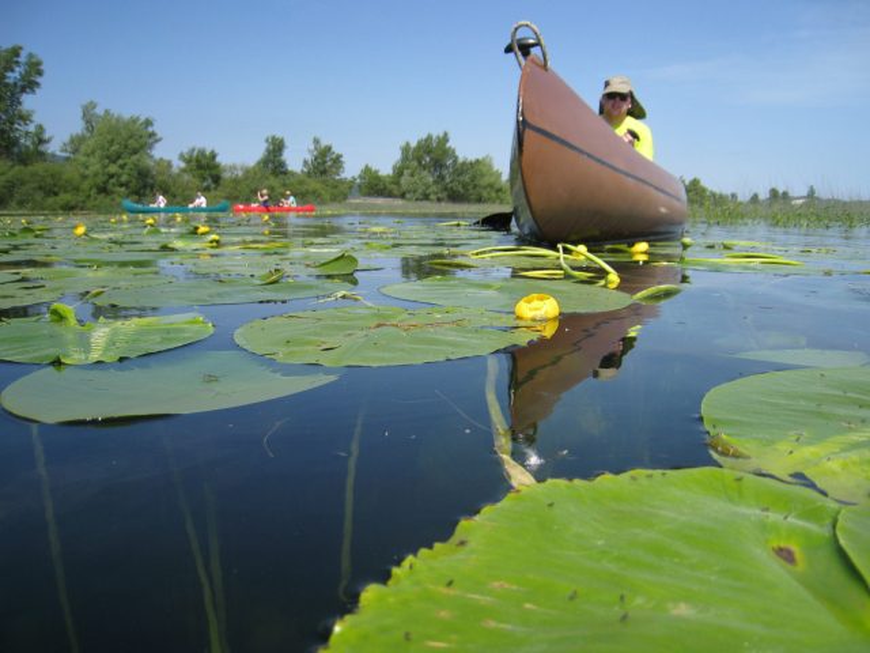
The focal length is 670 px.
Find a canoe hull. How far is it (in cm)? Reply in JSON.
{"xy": [583, 172], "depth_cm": 316.8}
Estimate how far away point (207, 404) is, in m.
1.25
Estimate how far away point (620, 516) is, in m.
0.99
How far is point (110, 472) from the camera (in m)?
1.11
